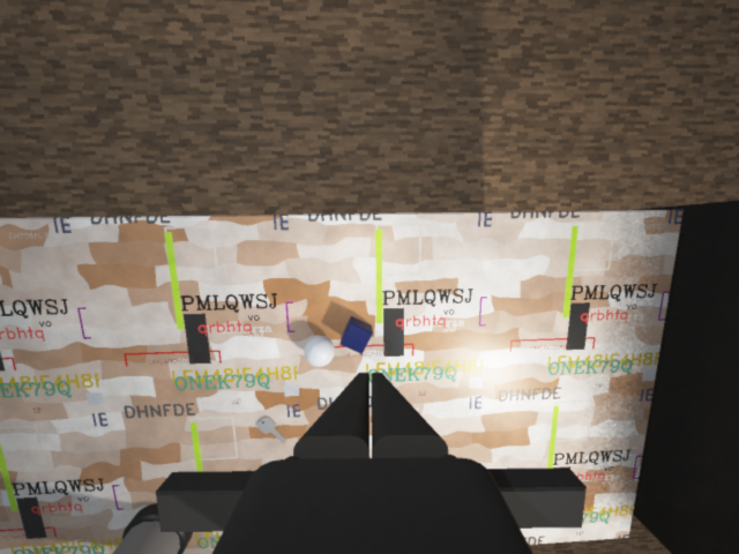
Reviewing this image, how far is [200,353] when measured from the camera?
0.366m

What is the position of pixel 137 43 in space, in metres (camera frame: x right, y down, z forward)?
(-0.812, -0.820, 0.935)

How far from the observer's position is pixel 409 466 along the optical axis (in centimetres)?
5.4

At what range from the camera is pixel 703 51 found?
3.376ft

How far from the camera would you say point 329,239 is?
350 mm

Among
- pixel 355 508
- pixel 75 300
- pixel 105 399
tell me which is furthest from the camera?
pixel 105 399

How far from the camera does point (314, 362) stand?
336mm

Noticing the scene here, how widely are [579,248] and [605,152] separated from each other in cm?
106.9

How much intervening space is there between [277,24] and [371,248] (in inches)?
43.03

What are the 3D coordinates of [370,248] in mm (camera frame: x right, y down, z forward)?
(1, -38, 355)

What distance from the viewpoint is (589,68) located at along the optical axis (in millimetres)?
1019

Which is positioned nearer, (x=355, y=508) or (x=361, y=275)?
(x=355, y=508)

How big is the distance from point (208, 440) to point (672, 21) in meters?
1.933

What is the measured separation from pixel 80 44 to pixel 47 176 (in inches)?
18.77

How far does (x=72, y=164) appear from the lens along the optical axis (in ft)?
3.233

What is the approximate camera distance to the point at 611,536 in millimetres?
451

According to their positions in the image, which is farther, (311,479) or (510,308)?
(510,308)
